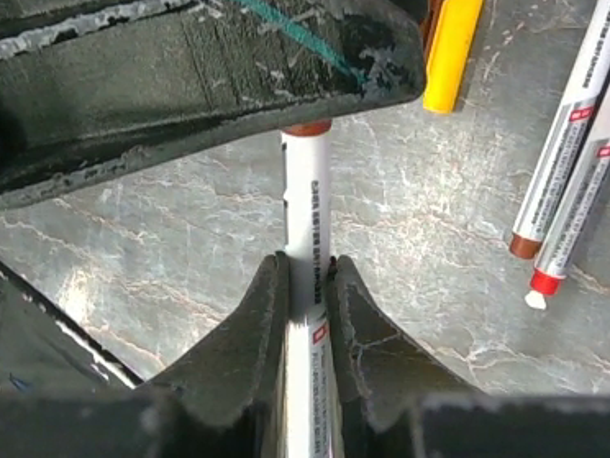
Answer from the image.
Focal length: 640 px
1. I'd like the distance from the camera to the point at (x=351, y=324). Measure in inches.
4.0 in
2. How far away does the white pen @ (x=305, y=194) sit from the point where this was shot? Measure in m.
0.131 m
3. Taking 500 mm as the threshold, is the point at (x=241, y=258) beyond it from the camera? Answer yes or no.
No
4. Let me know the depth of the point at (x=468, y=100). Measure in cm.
22.4 cm
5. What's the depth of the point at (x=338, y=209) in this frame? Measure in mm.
263 mm
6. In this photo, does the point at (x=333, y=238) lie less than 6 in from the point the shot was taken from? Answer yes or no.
No
